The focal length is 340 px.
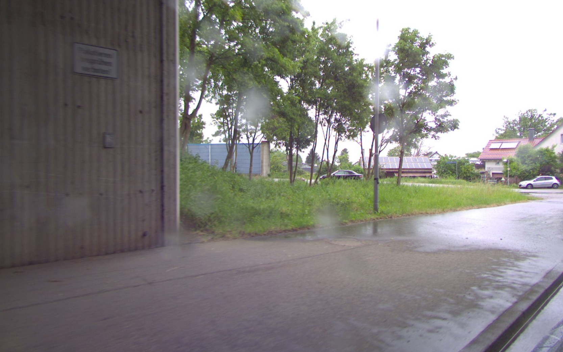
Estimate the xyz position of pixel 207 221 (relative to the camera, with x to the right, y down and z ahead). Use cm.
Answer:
(-158, 94, 728)

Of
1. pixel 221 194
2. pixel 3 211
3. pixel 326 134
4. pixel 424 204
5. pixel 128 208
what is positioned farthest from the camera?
pixel 326 134

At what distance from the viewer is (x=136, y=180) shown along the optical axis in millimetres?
5327

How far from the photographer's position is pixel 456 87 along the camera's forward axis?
18361 millimetres

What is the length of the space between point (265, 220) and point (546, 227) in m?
6.88

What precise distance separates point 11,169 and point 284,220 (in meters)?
5.09

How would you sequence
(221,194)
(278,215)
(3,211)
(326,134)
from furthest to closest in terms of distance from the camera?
1. (326,134)
2. (221,194)
3. (278,215)
4. (3,211)

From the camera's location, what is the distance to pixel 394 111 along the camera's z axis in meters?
20.4

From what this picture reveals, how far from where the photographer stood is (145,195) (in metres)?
5.41

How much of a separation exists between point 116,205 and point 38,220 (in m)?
0.96

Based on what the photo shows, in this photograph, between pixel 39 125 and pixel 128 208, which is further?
pixel 128 208

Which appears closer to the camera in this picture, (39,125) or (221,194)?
(39,125)

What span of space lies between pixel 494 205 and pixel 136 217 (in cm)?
1312

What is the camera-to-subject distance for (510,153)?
162ft

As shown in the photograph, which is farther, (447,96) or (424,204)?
(447,96)

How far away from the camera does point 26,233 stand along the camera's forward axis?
4504 millimetres

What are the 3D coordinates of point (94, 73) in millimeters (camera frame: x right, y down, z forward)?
(-2720, -1437, 4904)

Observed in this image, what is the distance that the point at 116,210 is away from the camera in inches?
203

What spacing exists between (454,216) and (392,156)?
43.3 m

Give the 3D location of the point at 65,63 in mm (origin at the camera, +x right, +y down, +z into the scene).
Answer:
(-3032, -1516, 4732)

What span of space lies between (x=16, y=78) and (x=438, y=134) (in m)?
18.9

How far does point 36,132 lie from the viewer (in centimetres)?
456

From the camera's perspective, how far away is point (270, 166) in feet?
146
